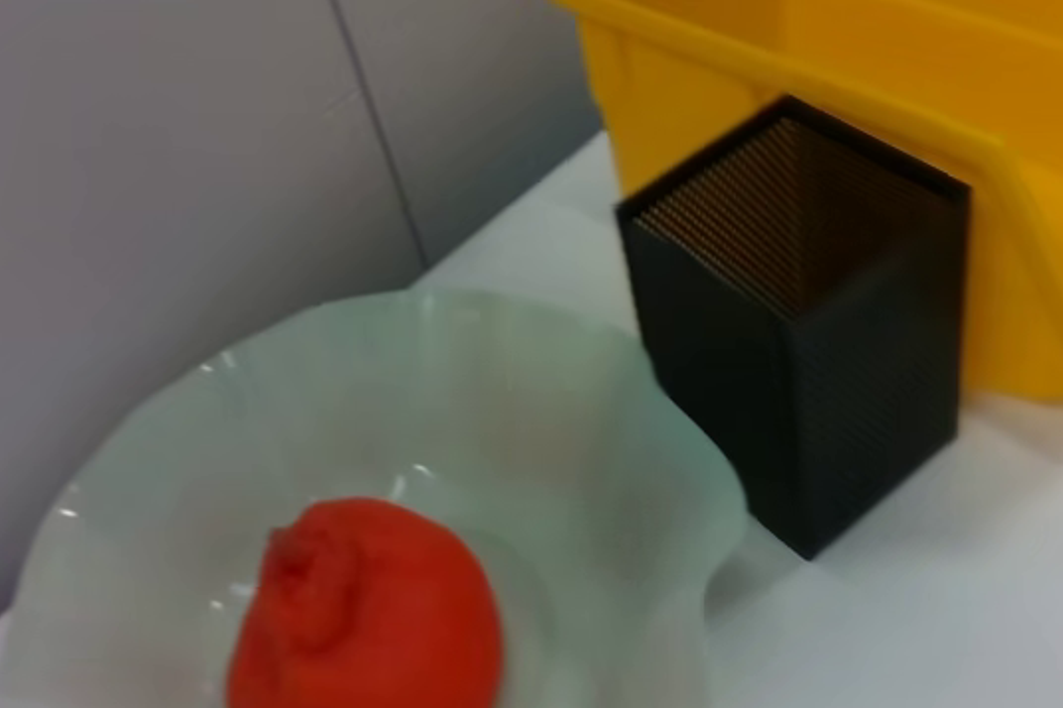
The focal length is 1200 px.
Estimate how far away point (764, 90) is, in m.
0.389
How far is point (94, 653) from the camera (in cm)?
36.1
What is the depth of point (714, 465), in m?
0.348
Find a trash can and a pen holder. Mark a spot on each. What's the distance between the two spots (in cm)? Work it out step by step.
Trash can: pixel (925, 24), depth ≈ 48.6 cm
Pen holder: pixel (806, 342), depth ≈ 31.7 cm
Gap across the image ≈ 14.7 cm
Depth gap = 48.6 - 31.7 = 16.9 cm
Distance = √(gap across the image² + depth gap²) = √(14.7² + 16.9²) = 22.4 cm
